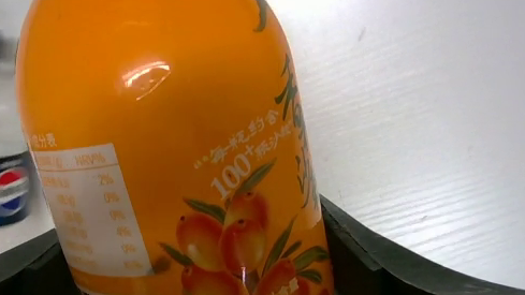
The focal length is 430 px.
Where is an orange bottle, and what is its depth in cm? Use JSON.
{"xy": [173, 179], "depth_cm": 7.8}
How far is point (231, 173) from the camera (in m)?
0.08
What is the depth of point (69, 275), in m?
0.10
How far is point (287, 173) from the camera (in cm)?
8.9
